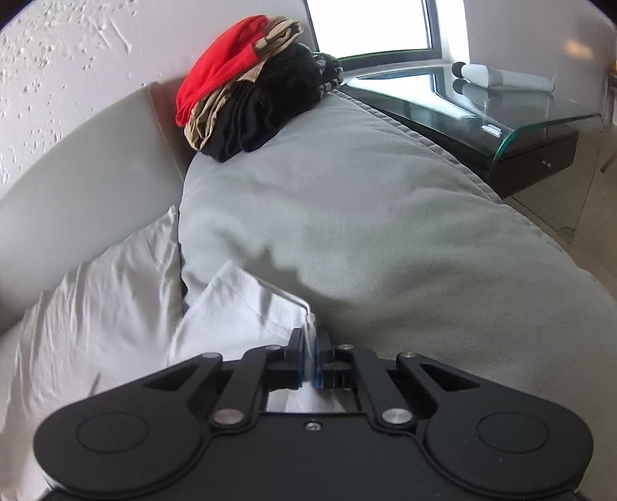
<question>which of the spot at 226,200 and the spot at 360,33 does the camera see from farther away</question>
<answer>The spot at 360,33</answer>
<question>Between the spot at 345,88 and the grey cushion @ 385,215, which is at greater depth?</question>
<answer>The spot at 345,88</answer>
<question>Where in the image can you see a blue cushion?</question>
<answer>Not visible</answer>
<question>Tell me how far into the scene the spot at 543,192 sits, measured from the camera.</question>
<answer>688 millimeters</answer>
